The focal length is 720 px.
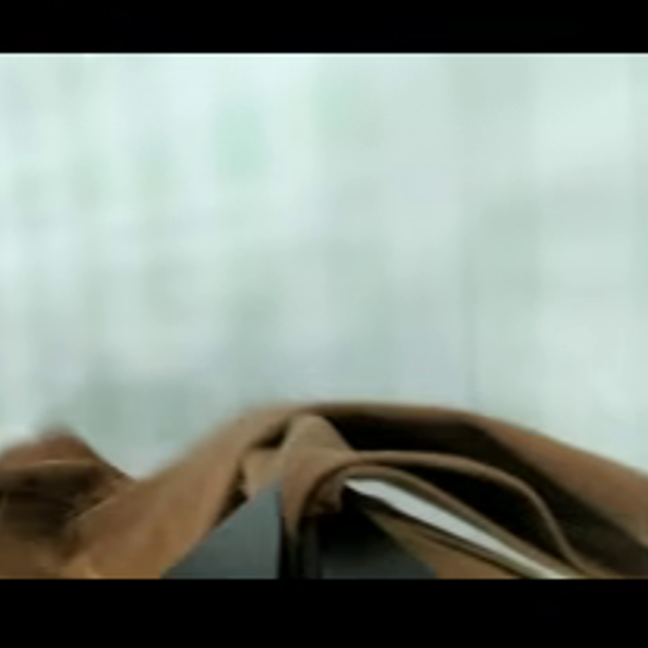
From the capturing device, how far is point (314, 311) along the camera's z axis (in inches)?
15.78

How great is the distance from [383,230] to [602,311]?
112 millimetres

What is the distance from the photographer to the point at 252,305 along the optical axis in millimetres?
429

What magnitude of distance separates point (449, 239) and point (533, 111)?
0.216ft

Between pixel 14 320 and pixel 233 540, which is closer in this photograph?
pixel 233 540

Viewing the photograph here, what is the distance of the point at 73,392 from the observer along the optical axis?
552mm

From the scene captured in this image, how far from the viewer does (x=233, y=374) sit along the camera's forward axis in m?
0.446

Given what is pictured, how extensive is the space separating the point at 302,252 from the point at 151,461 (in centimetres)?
20.1

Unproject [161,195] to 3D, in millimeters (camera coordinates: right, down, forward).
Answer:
(-105, -83, 464)

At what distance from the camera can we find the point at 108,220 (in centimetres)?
50.3

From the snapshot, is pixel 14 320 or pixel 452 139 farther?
pixel 14 320

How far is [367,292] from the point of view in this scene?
0.377 meters

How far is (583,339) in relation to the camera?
1.031ft

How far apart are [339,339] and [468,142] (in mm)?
124

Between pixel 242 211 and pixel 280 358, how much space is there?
0.089 meters

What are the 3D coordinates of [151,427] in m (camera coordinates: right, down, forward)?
(-0.121, 0.073, 0.499)

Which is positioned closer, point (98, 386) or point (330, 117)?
point (330, 117)

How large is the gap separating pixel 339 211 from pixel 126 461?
0.848 ft

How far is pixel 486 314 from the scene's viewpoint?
0.340m

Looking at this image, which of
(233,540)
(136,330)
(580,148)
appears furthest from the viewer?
(136,330)

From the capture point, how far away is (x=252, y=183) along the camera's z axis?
413mm

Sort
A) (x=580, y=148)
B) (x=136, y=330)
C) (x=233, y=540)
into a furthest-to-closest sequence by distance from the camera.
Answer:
(x=136, y=330)
(x=580, y=148)
(x=233, y=540)

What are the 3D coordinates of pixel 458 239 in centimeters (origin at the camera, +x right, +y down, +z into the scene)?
(6.3, -3.9, 34.1)
